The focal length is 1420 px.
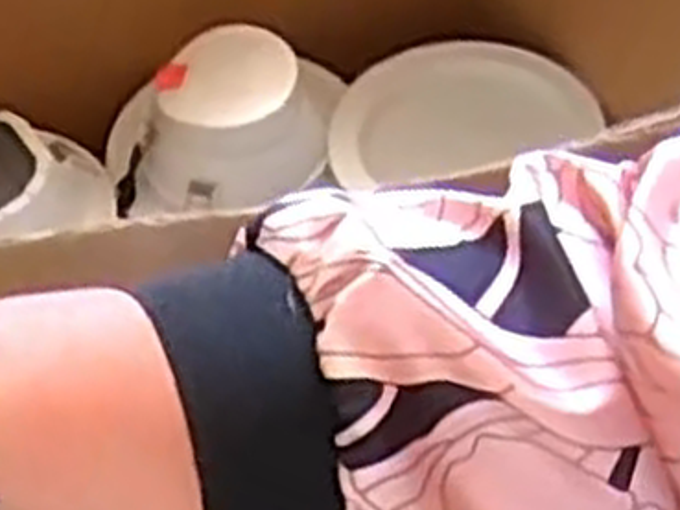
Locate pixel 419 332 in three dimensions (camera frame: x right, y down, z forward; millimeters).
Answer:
(17, 17, 314)

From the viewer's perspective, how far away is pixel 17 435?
0.290m

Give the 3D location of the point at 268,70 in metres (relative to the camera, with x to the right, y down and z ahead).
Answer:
(-0.051, -0.127, 0.984)

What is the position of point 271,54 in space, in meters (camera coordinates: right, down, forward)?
(-0.049, -0.140, 0.994)

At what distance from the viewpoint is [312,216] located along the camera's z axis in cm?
33.2

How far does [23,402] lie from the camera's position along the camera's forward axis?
290 mm

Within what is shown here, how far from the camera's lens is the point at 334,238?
321 millimetres

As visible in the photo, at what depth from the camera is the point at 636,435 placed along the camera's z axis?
1.052 ft

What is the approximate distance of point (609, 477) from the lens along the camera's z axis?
1.060 feet

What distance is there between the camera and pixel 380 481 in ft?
1.019

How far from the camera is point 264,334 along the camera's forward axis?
31.8 centimetres

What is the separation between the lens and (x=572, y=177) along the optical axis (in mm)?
363
